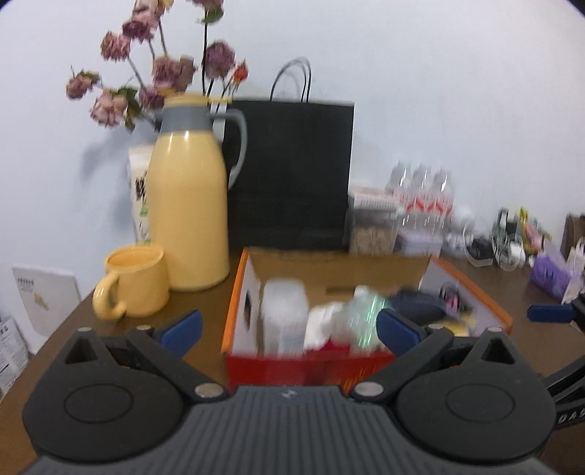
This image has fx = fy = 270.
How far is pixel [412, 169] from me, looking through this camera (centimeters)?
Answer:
63.1 cm
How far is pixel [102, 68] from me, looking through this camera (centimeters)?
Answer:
48.7 cm
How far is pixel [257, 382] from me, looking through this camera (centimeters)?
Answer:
21.9 cm
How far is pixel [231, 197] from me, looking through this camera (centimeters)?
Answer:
53.2 cm
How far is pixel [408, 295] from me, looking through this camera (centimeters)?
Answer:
32.5 cm
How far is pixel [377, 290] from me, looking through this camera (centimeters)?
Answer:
45.5 cm
